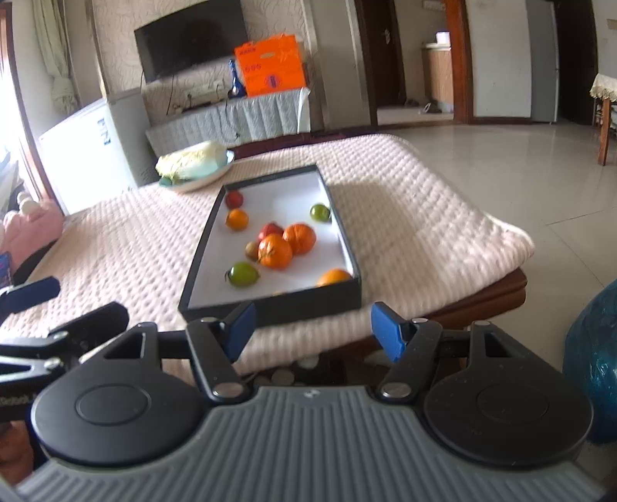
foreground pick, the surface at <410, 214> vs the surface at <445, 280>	surface at <445, 280>
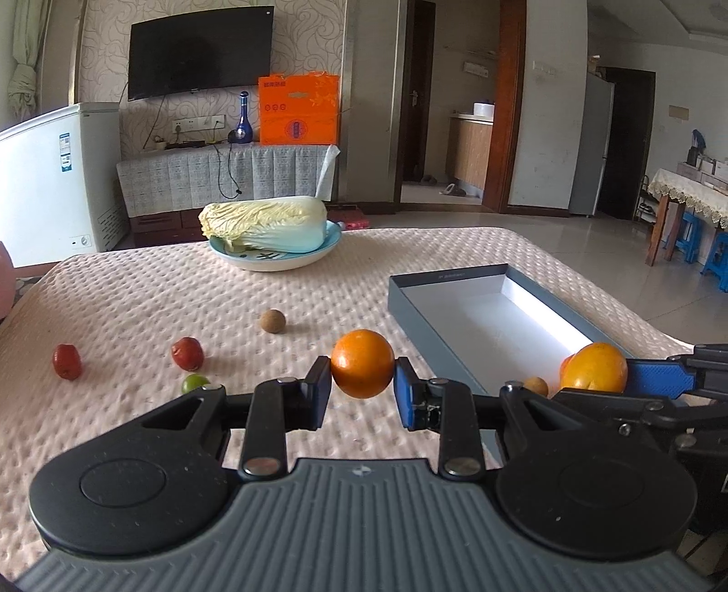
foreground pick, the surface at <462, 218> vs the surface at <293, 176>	surface at <293, 176>
